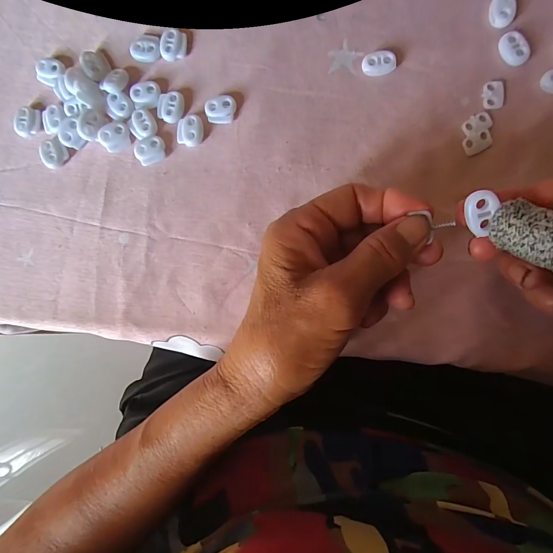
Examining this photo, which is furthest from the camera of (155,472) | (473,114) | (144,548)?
(473,114)

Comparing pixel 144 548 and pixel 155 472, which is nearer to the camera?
pixel 155 472

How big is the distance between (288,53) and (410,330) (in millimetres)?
210

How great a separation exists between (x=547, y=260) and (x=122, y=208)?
25.4 cm

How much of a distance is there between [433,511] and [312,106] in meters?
0.252

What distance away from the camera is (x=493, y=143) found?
225mm

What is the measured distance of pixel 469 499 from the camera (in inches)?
7.09

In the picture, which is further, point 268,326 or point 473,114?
point 473,114

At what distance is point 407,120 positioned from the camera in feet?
0.763

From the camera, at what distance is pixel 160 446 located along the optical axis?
0.175 meters

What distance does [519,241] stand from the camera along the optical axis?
155mm

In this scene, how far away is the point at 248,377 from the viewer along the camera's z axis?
15.7 centimetres

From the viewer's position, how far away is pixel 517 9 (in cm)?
22.7

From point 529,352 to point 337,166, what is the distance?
17.0 cm

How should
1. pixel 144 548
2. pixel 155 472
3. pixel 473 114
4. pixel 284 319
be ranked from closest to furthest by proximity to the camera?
pixel 284 319
pixel 155 472
pixel 144 548
pixel 473 114

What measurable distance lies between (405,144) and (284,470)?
0.723 ft

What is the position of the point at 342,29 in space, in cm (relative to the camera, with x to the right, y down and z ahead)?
(4.6, -17.3, 24.0)

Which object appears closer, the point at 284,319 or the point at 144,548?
the point at 284,319

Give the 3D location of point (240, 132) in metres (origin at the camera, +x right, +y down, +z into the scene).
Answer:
(-0.026, -0.103, 0.244)

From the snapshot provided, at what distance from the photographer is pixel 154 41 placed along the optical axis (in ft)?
0.816

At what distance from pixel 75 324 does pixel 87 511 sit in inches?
4.79

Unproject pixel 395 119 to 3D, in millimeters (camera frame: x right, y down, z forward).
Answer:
(81, -107, 233)

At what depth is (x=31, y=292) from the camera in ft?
0.835
